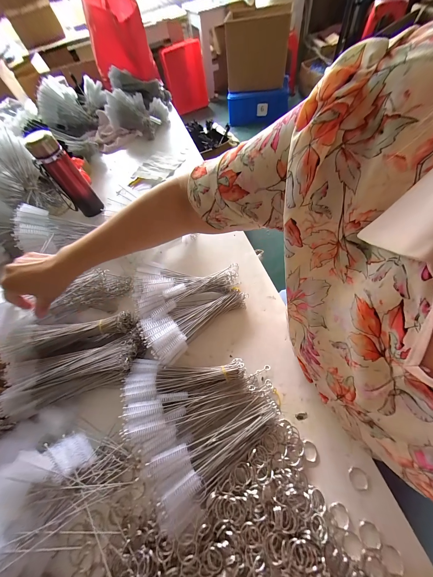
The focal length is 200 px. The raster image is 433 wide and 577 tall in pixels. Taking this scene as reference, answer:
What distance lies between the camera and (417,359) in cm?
15.5

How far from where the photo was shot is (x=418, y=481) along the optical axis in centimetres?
18.8

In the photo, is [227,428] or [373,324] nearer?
[373,324]

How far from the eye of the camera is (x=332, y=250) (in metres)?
0.199

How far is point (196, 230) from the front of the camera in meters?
0.324

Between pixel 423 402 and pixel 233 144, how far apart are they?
4.590 feet

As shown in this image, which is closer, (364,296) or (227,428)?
(364,296)

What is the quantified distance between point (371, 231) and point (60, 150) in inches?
26.86

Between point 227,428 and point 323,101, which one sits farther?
point 227,428

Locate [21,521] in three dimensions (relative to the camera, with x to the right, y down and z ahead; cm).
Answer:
(-24.7, 29.6, 25.9)

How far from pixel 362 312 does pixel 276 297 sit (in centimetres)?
25.3

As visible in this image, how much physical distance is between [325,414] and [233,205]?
35.1 cm

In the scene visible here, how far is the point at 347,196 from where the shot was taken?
0.167 m

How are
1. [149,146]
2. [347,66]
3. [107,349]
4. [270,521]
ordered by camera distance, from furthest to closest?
[149,146]
[107,349]
[270,521]
[347,66]

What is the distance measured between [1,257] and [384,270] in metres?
0.719

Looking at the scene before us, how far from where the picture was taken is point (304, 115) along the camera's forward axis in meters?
0.163

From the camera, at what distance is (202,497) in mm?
282

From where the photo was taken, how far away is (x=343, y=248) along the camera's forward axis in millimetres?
184

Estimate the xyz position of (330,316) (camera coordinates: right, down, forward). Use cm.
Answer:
(12.1, 2.9, 21.6)

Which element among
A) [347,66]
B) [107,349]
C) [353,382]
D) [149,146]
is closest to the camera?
[347,66]

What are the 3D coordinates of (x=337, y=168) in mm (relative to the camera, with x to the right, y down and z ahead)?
(97, -96, 163)

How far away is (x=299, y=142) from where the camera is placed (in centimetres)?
16.2

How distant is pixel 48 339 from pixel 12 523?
0.763ft
